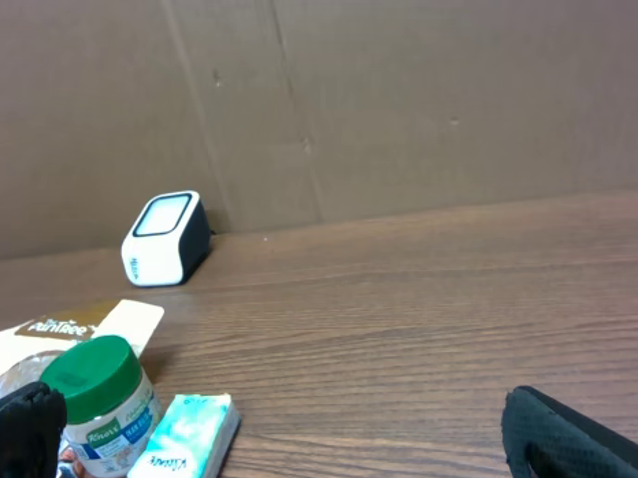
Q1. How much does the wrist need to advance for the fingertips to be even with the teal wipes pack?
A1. 12.9 cm

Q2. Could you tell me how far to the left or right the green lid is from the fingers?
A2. left: 13.5 cm

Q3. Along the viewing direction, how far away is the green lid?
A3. 30.4 cm

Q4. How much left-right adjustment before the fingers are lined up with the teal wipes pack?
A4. left: 7.4 cm

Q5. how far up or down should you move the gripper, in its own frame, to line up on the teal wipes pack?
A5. down: 17.7 cm

